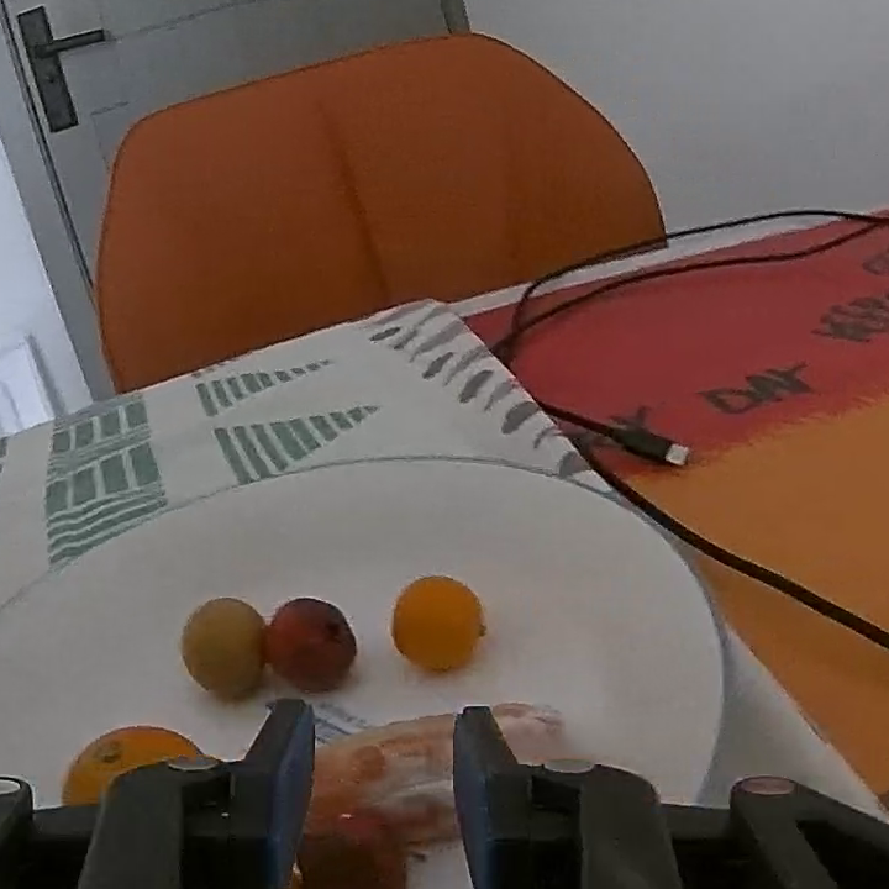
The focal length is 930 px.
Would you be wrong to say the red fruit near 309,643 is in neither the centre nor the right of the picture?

No.

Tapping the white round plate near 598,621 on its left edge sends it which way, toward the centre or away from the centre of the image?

Away from the centre.

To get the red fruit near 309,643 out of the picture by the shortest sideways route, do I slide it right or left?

Left.

